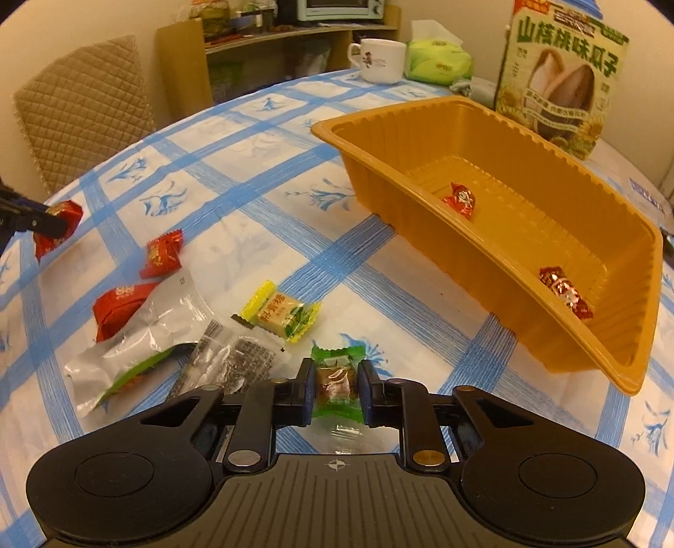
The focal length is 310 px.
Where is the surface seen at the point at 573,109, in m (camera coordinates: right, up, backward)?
(0.366, 0.283, -0.322)

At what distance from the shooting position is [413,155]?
28.8 centimetres

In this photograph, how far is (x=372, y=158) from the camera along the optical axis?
0.189 meters

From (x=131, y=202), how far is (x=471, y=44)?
1285mm

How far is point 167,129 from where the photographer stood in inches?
15.02

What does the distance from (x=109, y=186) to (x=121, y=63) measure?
0.734m

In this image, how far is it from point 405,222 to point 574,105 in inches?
16.13

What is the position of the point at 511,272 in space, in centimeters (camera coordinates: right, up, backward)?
(8.5, 0.9, -13.8)

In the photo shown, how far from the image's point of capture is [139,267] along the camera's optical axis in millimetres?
217

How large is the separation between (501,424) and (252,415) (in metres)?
0.066

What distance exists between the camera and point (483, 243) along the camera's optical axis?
0.147m

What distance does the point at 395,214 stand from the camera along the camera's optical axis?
221 millimetres

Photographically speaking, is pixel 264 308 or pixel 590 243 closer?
pixel 264 308

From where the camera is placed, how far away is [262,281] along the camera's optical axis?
21.0cm

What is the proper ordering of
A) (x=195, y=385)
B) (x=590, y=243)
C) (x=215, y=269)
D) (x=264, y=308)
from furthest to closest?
(x=590, y=243) > (x=215, y=269) > (x=264, y=308) > (x=195, y=385)

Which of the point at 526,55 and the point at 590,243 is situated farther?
the point at 526,55

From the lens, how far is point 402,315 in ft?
0.644

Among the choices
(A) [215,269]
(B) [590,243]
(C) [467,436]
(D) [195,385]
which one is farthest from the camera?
(B) [590,243]

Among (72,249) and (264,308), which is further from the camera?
(72,249)

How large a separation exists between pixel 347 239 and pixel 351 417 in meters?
0.139

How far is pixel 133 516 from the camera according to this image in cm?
3.4

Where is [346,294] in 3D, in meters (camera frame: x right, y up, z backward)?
(0.006, -0.002, -0.205)

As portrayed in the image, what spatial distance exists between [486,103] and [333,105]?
0.277 m
